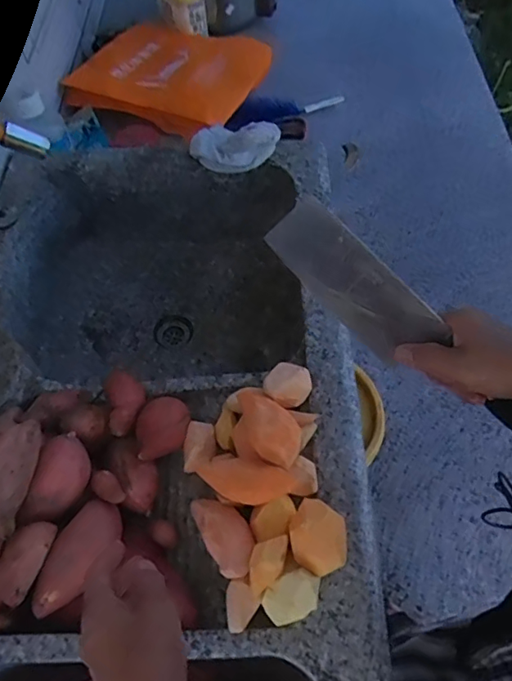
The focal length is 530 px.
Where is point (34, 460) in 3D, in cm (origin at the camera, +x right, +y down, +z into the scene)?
(-23.1, 12.5, 54.9)

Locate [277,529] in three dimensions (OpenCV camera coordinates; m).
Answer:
(0.022, 0.195, 0.544)

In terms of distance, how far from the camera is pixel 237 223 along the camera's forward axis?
0.984 meters

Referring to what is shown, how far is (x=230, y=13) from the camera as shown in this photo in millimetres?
1336

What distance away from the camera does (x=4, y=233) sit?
807mm

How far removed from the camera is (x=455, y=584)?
120.8cm

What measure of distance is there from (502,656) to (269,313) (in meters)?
0.650

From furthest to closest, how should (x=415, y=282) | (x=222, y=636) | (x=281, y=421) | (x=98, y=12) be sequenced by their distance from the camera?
(x=415, y=282) → (x=98, y=12) → (x=281, y=421) → (x=222, y=636)

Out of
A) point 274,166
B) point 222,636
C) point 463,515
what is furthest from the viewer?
point 463,515

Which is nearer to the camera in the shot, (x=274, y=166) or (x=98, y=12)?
(x=274, y=166)

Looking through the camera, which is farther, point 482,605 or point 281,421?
point 482,605

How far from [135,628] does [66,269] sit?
0.750 m

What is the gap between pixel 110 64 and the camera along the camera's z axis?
115.0cm

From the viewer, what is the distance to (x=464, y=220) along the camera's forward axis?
5.765 ft

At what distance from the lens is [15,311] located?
2.716 feet

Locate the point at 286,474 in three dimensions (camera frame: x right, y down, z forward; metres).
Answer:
(0.032, 0.140, 0.552)

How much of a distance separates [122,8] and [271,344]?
1226mm

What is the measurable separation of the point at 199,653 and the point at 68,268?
27.59 inches

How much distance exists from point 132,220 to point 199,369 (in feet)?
1.013

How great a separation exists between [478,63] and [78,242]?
228.1 cm

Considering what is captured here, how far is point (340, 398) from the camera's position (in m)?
0.640

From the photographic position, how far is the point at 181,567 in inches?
22.96

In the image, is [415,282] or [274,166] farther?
[415,282]
